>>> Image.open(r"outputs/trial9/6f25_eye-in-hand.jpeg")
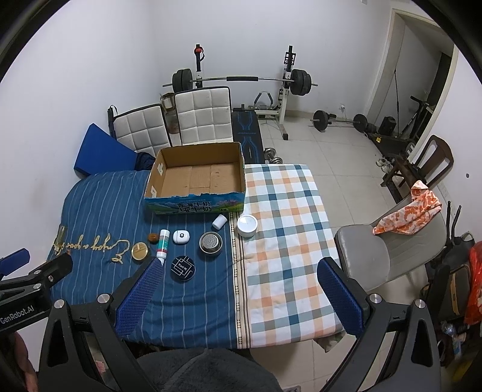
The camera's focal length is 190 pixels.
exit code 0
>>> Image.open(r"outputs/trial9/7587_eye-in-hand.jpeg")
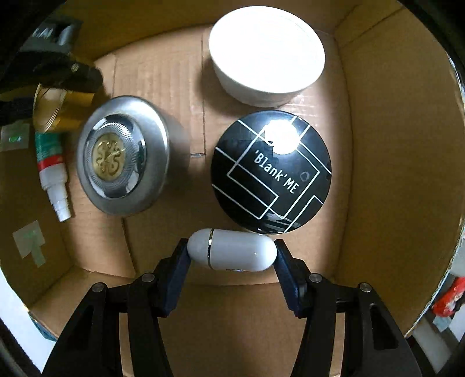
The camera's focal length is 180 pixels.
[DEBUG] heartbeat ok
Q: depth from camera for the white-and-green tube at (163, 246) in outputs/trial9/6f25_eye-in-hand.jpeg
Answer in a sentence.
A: The white-and-green tube at (163, 246) in outputs/trial9/6f25_eye-in-hand.jpeg has a depth from the camera of 54.9 cm.
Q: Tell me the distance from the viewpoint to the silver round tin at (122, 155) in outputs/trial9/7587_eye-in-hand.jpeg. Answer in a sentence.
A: The distance between the camera and the silver round tin at (122, 155) in outputs/trial9/7587_eye-in-hand.jpeg comes out to 7.2 cm.
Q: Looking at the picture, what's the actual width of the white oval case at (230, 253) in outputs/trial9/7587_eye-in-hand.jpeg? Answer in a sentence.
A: For the white oval case at (230, 253) in outputs/trial9/7587_eye-in-hand.jpeg, the width is 2.3 cm.
